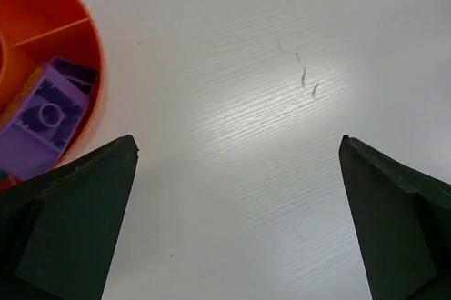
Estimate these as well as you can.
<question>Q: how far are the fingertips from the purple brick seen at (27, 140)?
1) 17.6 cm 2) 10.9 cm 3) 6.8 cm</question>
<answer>2)</answer>
